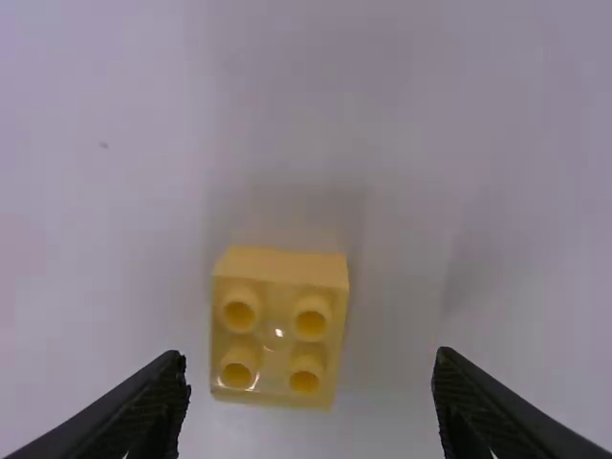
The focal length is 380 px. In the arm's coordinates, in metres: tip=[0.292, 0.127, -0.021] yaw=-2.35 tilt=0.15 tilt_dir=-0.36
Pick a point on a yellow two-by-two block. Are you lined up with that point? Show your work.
Yellow two-by-two block: at (278, 330)
Spot straight below the gripper: (309, 371)
Gap right in the picture ~ -0.006 m
Gap up in the picture ~ 0.013 m
Picture right, in the arm's axes = (cos(yaw), sin(yaw)) = (cos(-2.35), sin(-2.35)) = (-0.703, -0.711)
Picture up, in the arm's axes = (-sin(yaw), cos(yaw)) = (0.711, -0.703)
Move = gap right * picture right + gap up * picture up = -0.006 * (-0.703, -0.711) + 0.013 * (0.711, -0.703) = (0.013, -0.005) m
New position = tip + move = (0.292, 0.127) + (0.013, -0.005) = (0.305, 0.122) m
Length of the move = sqrt(0.013**2 + (-0.005)**2) = 0.014 m
Lined up (within 0.02 m)? 0.014 < 0.02, so yes
